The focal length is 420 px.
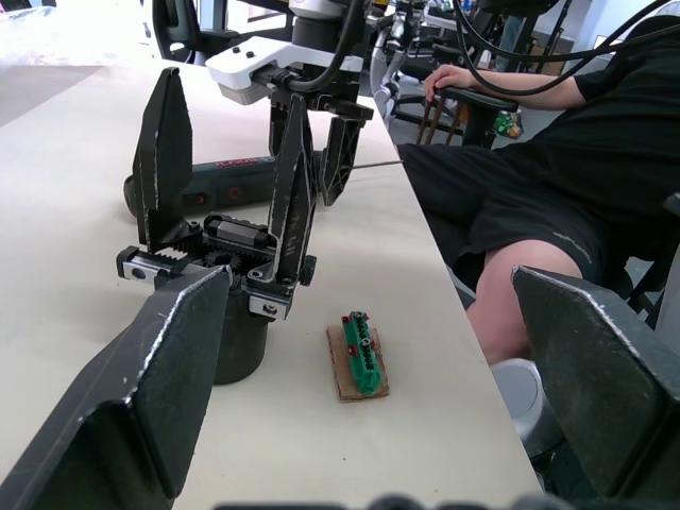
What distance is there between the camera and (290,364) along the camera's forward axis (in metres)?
0.23

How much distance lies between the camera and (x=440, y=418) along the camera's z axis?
21.3 cm

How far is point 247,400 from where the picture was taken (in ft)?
0.67

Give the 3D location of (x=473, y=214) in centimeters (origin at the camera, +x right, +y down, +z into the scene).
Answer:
(30.4, -8.7, 93.3)

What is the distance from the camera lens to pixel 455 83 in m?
1.05

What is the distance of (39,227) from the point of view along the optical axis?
278 mm

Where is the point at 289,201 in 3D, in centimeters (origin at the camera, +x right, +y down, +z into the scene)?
(-1.8, -1.9, 15.8)

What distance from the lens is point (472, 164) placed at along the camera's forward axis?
95.1 centimetres

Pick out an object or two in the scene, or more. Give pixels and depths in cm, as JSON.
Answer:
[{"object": "seated person", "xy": [554, 181], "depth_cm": 92.4}]

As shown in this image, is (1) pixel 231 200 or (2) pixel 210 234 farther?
(1) pixel 231 200

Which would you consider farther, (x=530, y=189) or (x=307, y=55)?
(x=530, y=189)

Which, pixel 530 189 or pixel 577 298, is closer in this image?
pixel 577 298

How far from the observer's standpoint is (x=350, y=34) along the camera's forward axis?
0.21 metres

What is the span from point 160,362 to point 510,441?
20.0 centimetres

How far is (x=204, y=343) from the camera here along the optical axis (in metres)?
0.08

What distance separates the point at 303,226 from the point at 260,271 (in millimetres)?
30

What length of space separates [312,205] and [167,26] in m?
1.42

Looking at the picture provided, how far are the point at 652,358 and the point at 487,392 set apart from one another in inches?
7.25
